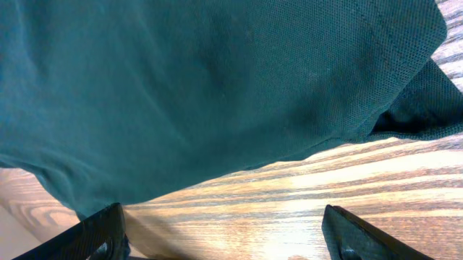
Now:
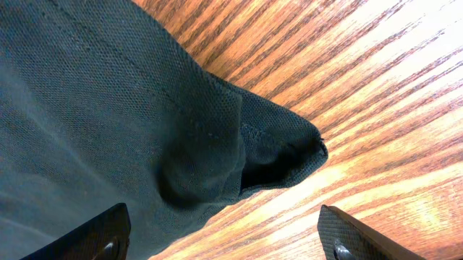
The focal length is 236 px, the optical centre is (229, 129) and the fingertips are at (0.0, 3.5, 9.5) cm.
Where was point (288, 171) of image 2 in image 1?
[426, 128]
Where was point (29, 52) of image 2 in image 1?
out of view
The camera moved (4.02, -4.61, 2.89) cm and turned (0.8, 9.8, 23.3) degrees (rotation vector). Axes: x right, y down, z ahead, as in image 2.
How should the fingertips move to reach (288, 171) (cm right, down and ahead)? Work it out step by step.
Match in image 1: (426, 128)
Lens distortion: small
Corrected for the turn = (426, 128) rotated by (-0.8, -9.8, -23.3) degrees = (353, 70)
Shift in y = 70 − 171 = -101 px
Pixels from centre = 70 − 129 = -59 px
Depth = (focal length × move down − pixels from centre × move ahead) ÷ shift = (236 × (-4.61) − (-59) × 2.89) ÷ (-101) = (-1087.96 − (-170.51)) ÷ (-101) = -917.45 ÷ (-101) = 9.1 cm
Right of the camera = (x − centre x) × depth ÷ focal length = (288 − 229) × 9.1 ÷ 236 = 2.3 cm
Down from the camera = (y − centre y) × depth ÷ focal length = (171 − 129) × 9.1 ÷ 236 = 1.6 cm
From the fingertips = (right, down, depth) − fingertips = (2.3, 1.6, 9.1) − (0.0, 3.5, 9.5) = (2.3, -1.9, -0.4) cm
Between the fingers? no
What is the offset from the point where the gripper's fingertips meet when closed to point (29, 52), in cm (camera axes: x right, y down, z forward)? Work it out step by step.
Match in image 1: out of view, so can't triangulate
Depth ≈ 7.6 cm
Right of the camera = (x − centre x) × depth ÷ focal length = (29 − 229) × 7.6 ÷ 236 = -6.4 cm
Down from the camera = (y − centre y) × depth ÷ focal length = (52 − 129) × 7.6 ÷ 236 = -2.5 cm
From the fingertips = (right, down, depth) − fingertips = (-6.4, -2.5, 7.6) − (0.0, 3.5, 9.5) = (-6.4, -6.0, -1.9) cm
Between the fingers? no
